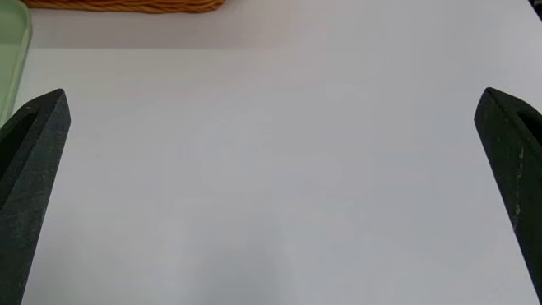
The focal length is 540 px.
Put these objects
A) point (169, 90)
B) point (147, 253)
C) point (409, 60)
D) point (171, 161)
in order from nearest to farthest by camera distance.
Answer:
point (147, 253) → point (171, 161) → point (169, 90) → point (409, 60)

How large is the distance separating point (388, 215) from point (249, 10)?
20.0 cm

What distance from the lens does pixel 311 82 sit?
0.38 m

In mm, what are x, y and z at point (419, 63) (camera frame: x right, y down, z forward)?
(109, -67, 408)

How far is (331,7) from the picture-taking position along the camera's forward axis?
43.7 cm

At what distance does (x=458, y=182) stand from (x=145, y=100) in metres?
0.21

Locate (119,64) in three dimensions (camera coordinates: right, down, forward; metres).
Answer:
(-0.107, -0.062, 0.368)

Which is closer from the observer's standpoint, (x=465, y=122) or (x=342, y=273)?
(x=342, y=273)

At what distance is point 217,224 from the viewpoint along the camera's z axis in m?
0.30

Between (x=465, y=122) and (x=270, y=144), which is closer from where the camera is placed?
(x=270, y=144)

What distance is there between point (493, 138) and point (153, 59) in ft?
0.95

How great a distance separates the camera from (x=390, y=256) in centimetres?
30.5

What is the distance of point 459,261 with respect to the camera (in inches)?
12.17

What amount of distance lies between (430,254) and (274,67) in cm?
16.6

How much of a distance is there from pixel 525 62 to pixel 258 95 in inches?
8.29

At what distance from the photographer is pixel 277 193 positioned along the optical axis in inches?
12.62

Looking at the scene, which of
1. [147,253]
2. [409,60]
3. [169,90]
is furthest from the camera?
[409,60]

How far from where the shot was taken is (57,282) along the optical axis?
26.8 centimetres

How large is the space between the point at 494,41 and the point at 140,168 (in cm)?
29.6

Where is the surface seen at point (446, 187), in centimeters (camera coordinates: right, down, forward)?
(10.6, 2.1, 33.9)

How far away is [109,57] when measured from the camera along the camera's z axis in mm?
371

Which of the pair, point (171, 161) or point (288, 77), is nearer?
point (171, 161)

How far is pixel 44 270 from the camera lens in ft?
0.89
